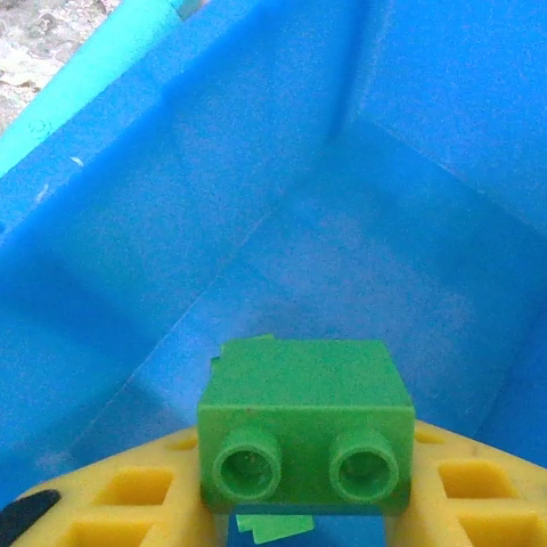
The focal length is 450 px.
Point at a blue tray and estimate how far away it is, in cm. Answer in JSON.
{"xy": [426, 177], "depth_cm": 21.8}
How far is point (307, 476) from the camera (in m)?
0.069
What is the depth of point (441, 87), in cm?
18.6
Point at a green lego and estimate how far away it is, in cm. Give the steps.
Position in the image: (307, 421)
Endpoints: (198, 425), (413, 425)
Span in pixels = 413 − 198 = 215 px
Physical span ≈ 3.2 cm
Depth = focal length × physical span ÷ span in pixels = 450 × 3.2 ÷ 215 = 6.7 cm
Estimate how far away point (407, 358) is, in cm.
19.0
